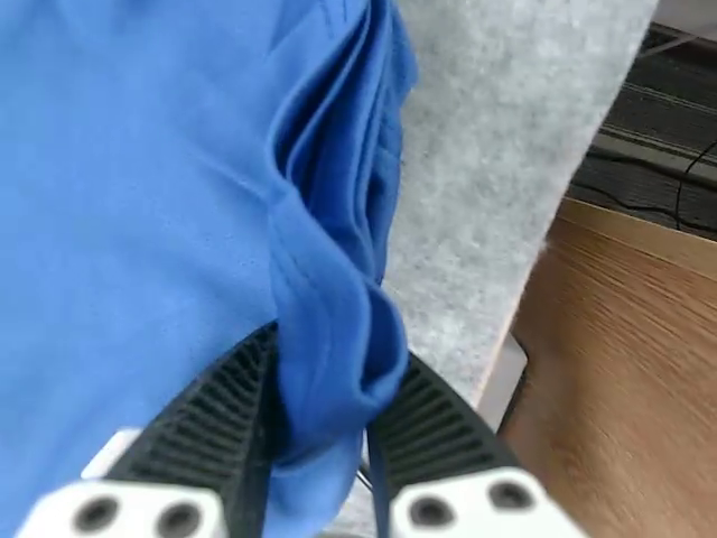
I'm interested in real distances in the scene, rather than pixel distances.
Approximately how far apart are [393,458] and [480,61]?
121 mm

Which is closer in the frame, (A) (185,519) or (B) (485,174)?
(A) (185,519)

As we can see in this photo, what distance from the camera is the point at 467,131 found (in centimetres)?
16.4

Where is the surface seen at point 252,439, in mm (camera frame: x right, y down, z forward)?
(-18, 33, 94)

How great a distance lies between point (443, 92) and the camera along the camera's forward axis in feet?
0.523

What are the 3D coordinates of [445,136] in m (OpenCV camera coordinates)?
(0.030, -0.041, 0.164)

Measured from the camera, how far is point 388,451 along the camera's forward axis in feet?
0.299

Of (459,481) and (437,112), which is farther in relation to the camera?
(437,112)

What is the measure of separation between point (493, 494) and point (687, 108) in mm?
1015

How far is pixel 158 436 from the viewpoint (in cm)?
9.0

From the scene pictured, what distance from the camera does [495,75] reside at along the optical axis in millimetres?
158

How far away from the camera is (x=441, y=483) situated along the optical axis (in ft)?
0.259

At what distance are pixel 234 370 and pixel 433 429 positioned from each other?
0.043 metres

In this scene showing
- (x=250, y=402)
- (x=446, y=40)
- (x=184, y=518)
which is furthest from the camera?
(x=446, y=40)

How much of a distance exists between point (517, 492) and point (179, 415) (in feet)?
0.196

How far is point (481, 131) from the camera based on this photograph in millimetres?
164

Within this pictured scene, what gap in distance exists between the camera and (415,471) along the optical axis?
0.086m

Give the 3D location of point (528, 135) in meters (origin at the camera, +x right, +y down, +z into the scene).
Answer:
(0.057, -0.041, 0.164)

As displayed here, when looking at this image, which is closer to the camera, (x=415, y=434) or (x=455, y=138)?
(x=415, y=434)

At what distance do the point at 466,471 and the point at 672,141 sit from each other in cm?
100.4

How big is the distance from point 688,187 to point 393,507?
1.044m

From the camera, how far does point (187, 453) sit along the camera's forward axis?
88mm

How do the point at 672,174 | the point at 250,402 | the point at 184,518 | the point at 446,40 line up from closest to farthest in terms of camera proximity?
the point at 184,518
the point at 250,402
the point at 446,40
the point at 672,174
